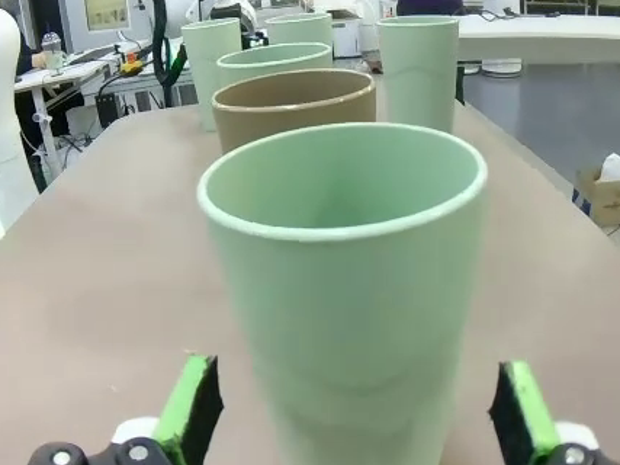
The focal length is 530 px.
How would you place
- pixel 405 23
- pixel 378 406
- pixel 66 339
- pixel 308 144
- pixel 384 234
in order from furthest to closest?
pixel 405 23, pixel 66 339, pixel 308 144, pixel 378 406, pixel 384 234

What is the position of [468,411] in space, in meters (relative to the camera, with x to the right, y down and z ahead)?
(0.086, 0.099, 0.266)

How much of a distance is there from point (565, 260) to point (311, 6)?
2.191m

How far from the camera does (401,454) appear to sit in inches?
6.79

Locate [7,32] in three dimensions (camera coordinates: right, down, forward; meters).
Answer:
(-0.493, -0.318, 0.703)

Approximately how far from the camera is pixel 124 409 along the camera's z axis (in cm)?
29.4

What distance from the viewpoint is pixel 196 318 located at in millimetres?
369

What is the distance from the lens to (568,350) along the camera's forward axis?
0.294 meters

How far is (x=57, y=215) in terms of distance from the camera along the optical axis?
22.00 inches

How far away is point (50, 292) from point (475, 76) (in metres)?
4.994

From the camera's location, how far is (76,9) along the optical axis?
5.411 meters

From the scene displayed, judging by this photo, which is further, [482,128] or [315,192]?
[482,128]

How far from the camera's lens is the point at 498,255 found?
0.400m

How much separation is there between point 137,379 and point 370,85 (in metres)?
0.230

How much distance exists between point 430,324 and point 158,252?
36.1 cm

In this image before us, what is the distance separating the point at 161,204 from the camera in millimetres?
556

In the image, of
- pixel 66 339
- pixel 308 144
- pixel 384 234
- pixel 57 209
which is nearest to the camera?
pixel 384 234

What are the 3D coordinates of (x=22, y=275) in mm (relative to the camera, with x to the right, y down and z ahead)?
(-276, 43, 447)

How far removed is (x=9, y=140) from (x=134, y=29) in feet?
9.062

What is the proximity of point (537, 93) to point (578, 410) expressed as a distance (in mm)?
4497

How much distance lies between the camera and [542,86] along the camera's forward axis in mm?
4362

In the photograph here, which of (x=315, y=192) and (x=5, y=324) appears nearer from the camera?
(x=315, y=192)

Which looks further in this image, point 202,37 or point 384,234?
point 202,37
